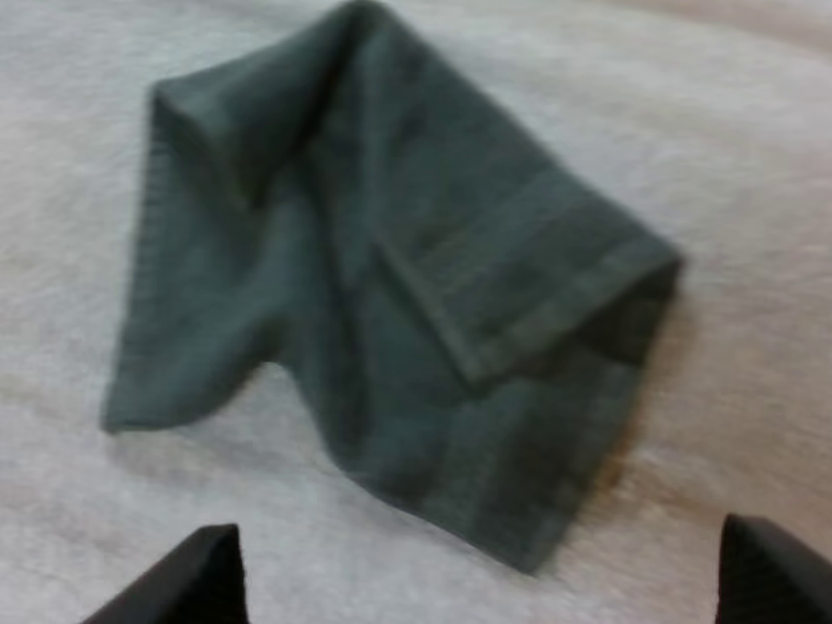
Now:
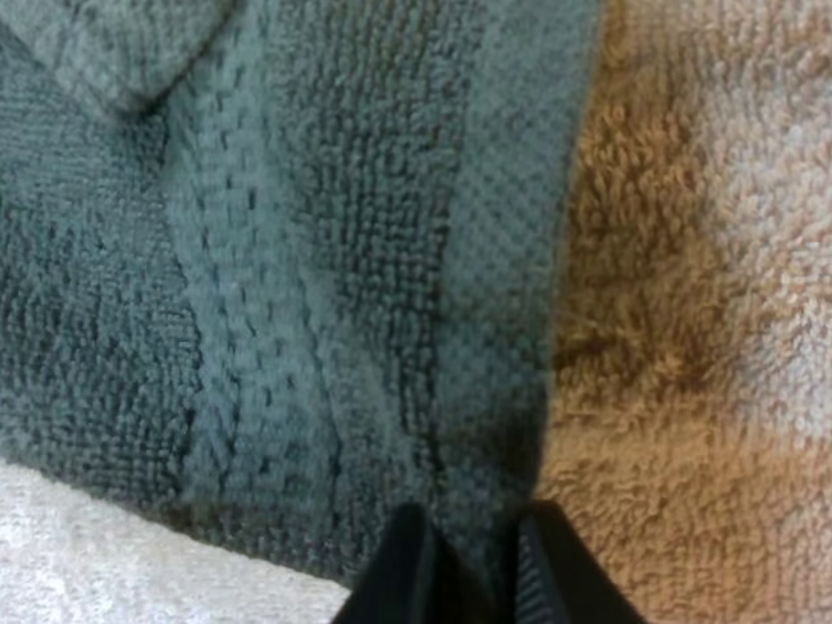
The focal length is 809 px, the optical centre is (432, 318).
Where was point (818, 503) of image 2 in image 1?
out of view
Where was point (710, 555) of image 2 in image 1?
out of view
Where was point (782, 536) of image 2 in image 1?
out of view
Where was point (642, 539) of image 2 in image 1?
out of view
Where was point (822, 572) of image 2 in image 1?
out of view
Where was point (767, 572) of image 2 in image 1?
out of view
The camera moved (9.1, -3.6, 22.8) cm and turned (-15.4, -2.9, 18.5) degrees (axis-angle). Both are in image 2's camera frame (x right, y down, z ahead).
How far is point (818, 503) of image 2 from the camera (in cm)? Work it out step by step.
Match in image 1: out of view, so can't triangulate
Depth by eye ≈ 13.8 cm
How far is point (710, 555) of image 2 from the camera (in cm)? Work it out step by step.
Match in image 1: out of view, so can't triangulate
Depth by eye ≈ 14.1 cm
